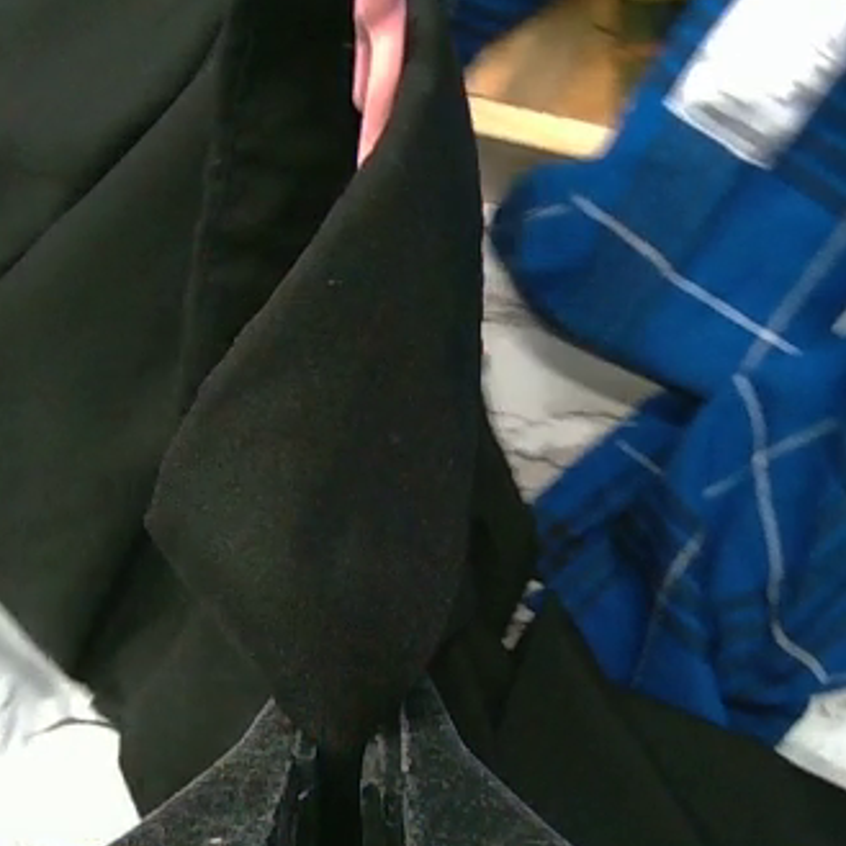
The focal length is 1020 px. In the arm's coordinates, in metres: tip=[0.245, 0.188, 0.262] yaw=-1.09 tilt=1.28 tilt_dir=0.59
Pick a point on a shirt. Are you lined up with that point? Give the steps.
Shirt: at (325, 448)
Spot straight below the gripper: (357, 679)
Error right in the picture ≈ 0.012 m (measured parallel to the ground, though from here the point appears left of the landing spot)
Error up in the picture ≈ 0.016 m
Picture right, in the arm's axes = (cos(yaw), sin(yaw)) = (cos(-1.09), sin(-1.09)) = (0.462, -0.887)
Picture up, in the arm's axes = (-sin(yaw), cos(yaw)) = (0.887, 0.462)
Move = error right * picture right + error up * picture up = 0.012 * (0.462, -0.887) + 0.016 * (0.887, 0.462) = (0.020, -0.003) m
Goal = tip + move = (0.245, 0.188) + (0.020, -0.003) = (0.265, 0.185) m
Distance to move = sqrt(0.020^2 + (-0.003)^2) = 0.02022 m
Lined up (within 0.02 m)? 0.02022 >= 0.02, so no
